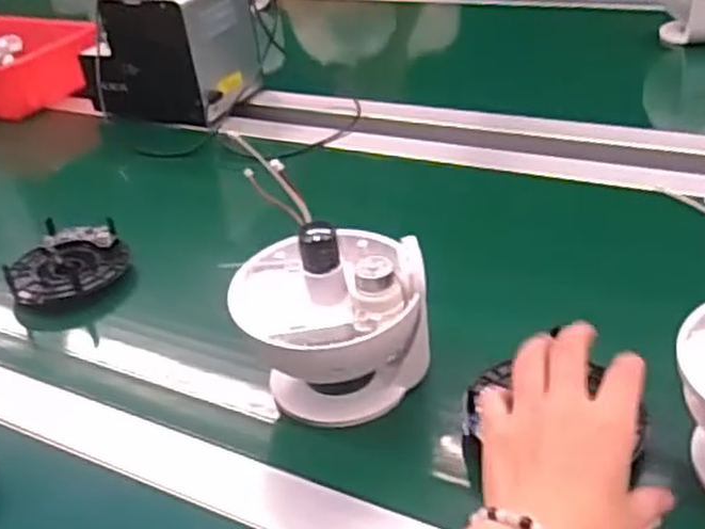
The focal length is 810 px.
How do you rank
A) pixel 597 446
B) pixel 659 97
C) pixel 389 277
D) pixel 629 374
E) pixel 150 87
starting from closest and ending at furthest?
pixel 597 446, pixel 629 374, pixel 389 277, pixel 150 87, pixel 659 97

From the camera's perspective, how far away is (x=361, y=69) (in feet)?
5.705

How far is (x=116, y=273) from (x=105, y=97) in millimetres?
386

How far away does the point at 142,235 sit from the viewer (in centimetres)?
104.9

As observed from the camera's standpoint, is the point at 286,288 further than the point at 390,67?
No

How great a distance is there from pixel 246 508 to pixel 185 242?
571 millimetres

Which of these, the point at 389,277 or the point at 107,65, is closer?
the point at 389,277

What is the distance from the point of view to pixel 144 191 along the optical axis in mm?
1032

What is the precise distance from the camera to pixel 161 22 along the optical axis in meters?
0.899

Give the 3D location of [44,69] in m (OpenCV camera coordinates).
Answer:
(-0.408, -0.258, 1.070)

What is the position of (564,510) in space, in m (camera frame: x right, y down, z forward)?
(0.091, 0.106, 0.352)

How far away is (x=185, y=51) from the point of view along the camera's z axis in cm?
89.7

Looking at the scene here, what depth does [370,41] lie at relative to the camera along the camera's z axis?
64.66 inches

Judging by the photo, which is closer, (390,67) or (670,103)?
(670,103)

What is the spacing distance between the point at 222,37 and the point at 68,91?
0.859 feet

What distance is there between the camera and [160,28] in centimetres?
90.5

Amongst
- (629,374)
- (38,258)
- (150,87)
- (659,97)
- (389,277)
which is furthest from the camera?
(659,97)

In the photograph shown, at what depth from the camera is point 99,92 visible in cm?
97.6

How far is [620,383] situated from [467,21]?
58.50 inches

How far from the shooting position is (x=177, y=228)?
1041 mm

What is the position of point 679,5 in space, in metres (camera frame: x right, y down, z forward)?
(0.395, -0.312, 0.990)

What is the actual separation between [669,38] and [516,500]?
0.838m

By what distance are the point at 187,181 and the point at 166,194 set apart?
33 millimetres
